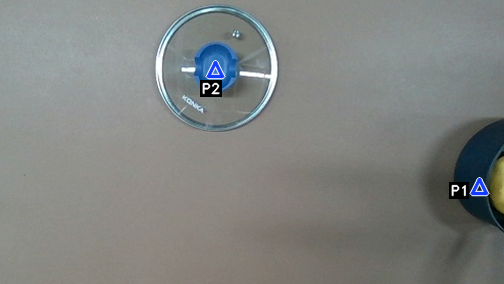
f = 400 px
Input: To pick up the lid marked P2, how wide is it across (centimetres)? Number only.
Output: 17.2
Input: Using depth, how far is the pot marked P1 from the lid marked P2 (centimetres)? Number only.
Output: 38.2
